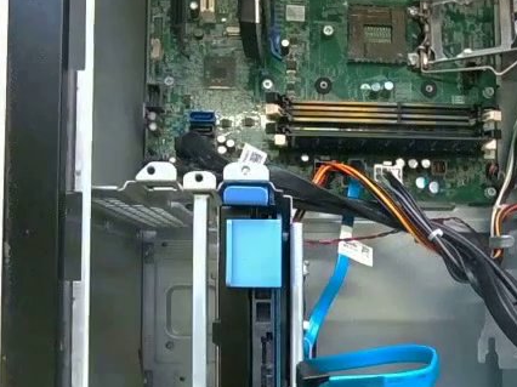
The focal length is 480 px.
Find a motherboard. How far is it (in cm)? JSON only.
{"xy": [290, 62], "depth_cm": 33.0}
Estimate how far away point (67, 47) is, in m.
0.17
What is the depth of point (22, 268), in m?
0.16
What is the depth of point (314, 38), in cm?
33.5
